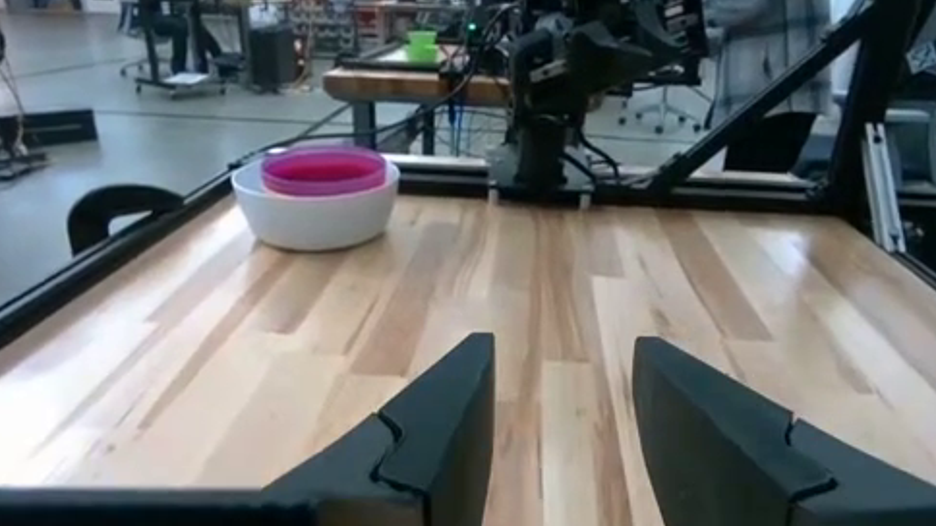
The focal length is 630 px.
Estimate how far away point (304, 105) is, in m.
4.913
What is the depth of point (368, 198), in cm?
59.0
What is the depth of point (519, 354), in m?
0.440
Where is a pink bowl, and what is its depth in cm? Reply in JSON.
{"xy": [339, 163], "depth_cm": 66.6}
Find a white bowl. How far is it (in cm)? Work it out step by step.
Position in the image: (300, 223)
Edges: (240, 205), (391, 207)
Apparent size = sqrt((391 - 240)^2 + (207 - 205)^2) = 151 px
Real size ≈ 13.9 cm
Depth = focal length * real size / apparent size = 630 * 13.9 / 151 = 58.0 cm
